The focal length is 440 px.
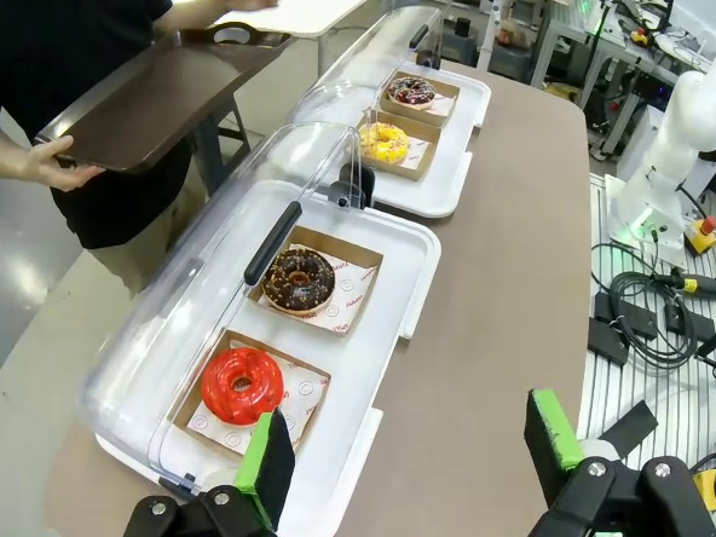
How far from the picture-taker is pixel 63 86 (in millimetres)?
520

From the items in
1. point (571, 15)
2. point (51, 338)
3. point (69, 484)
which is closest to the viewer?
point (69, 484)

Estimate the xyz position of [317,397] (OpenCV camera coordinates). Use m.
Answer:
(-0.046, 0.146, 0.482)

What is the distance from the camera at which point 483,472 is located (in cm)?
45.2

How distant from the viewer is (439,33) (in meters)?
0.837

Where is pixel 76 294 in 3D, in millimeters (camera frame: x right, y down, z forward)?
(-1119, 95, 1497)

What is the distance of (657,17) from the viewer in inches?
83.55

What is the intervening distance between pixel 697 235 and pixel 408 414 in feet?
2.965

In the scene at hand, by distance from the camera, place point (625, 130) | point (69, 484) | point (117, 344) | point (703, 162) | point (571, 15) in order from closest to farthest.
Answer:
point (117, 344) < point (69, 484) < point (703, 162) < point (571, 15) < point (625, 130)

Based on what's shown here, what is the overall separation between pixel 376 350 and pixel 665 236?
2.583ft

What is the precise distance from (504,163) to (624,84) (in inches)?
89.75

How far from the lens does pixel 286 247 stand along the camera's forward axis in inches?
23.43

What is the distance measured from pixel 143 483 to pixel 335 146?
441 mm

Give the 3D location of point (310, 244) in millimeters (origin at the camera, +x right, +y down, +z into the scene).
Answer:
(-66, -33, 601)

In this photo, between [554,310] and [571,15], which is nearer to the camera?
[554,310]

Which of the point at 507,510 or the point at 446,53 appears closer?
the point at 507,510

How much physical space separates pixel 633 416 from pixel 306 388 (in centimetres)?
56.4

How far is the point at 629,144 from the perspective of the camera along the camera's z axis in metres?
2.121

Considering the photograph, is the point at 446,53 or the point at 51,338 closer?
the point at 51,338

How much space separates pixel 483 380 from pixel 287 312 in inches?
10.13

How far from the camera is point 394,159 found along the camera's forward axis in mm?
722

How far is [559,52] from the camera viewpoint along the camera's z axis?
2654 millimetres

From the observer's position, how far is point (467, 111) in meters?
0.847
